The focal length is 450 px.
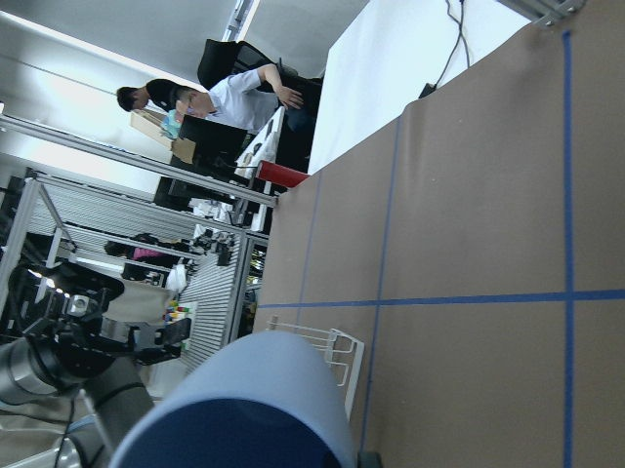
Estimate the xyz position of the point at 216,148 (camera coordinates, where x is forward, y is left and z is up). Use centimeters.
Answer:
(233.3, 49.9, 43.5)

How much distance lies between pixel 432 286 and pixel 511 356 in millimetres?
191

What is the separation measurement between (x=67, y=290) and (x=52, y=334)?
0.182 feet

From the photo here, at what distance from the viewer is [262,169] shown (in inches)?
58.10

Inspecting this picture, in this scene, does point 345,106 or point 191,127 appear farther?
point 191,127

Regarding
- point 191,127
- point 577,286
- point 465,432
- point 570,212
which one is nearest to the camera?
point 577,286

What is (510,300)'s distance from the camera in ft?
1.874

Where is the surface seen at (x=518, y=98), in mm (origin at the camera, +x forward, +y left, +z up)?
(644, -294, 192)

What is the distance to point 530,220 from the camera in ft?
1.878

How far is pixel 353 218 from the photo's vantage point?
104.3cm

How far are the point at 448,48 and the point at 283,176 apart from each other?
0.670 m

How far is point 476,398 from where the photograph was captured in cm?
58.3

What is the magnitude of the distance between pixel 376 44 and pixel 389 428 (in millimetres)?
1142

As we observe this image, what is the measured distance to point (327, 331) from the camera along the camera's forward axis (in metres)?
1.024

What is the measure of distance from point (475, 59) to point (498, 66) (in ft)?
0.820

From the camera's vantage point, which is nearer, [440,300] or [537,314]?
[537,314]

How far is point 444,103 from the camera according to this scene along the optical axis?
31.87 inches

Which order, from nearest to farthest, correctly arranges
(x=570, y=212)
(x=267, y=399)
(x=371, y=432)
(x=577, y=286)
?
(x=267, y=399)
(x=577, y=286)
(x=570, y=212)
(x=371, y=432)

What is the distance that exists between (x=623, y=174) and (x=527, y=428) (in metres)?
0.297

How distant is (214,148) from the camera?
2.333m

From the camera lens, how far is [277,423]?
0.219 m

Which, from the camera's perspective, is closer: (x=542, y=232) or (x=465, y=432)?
(x=542, y=232)

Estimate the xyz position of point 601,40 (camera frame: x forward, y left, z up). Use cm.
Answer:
(53.8, -34.6, 23.1)
